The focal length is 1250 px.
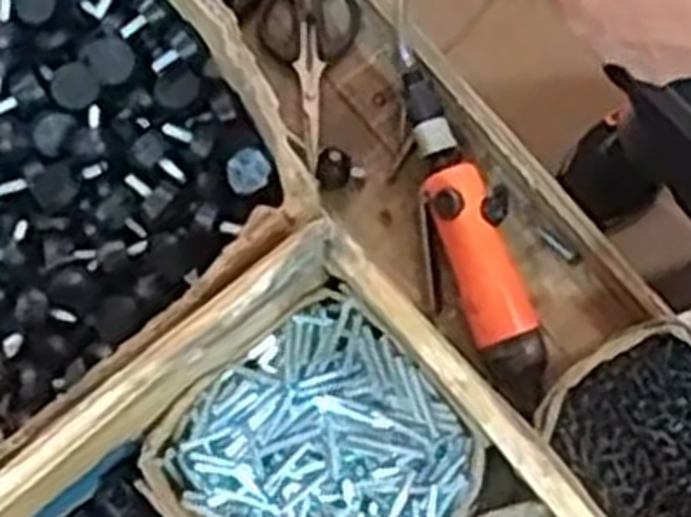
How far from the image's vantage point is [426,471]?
0.682 m

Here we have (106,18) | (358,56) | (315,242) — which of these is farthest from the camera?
(358,56)

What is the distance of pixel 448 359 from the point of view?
600 mm

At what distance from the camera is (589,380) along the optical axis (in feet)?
2.407

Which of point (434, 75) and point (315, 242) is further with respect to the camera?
point (434, 75)

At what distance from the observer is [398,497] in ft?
2.248

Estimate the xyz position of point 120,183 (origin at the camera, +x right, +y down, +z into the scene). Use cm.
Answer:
(-12.7, -4.4, 73.4)

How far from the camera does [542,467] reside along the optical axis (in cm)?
58.1

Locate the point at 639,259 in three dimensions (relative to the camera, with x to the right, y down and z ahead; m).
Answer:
(0.335, 0.001, 1.401)

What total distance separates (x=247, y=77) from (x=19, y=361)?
21.5cm

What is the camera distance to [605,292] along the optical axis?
31.87 inches

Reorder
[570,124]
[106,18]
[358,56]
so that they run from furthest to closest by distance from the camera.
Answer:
[570,124]
[358,56]
[106,18]

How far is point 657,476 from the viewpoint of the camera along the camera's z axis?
72.4cm

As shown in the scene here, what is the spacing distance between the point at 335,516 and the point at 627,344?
0.193 metres

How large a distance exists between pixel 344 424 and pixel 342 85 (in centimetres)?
26.4

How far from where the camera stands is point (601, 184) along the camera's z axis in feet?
4.708

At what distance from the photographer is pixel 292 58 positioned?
85.5cm

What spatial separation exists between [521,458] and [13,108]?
1.263ft

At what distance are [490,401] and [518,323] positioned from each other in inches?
7.47

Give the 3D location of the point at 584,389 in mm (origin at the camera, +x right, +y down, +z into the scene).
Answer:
(141, 78, 734)

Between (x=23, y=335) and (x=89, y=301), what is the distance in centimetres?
4.5
